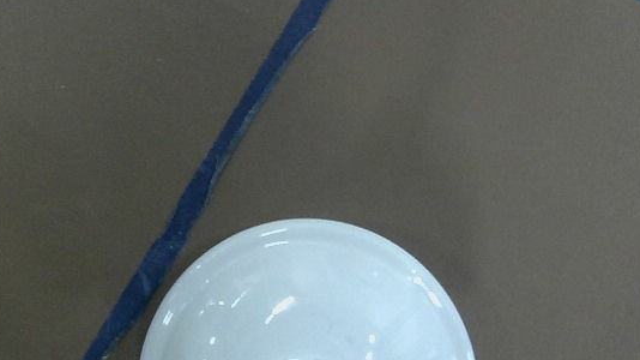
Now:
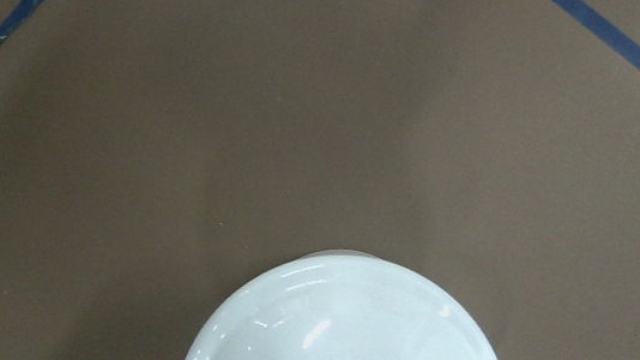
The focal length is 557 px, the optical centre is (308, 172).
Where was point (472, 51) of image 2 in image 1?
out of view
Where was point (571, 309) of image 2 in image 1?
out of view
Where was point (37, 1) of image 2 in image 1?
[153, 290]
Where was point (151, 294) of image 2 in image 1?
out of view
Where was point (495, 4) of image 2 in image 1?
out of view
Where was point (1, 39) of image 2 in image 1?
out of view
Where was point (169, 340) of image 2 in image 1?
out of view
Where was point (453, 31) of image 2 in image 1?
out of view
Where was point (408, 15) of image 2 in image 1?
out of view
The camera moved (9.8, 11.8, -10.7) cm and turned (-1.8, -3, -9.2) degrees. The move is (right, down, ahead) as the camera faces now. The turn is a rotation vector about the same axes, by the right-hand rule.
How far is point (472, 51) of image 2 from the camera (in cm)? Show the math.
Match in image 1: out of view, so can't triangulate
Depth ~ 28.8 cm
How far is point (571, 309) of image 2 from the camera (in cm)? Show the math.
Match in image 1: out of view, so can't triangulate
Depth ~ 27.9 cm
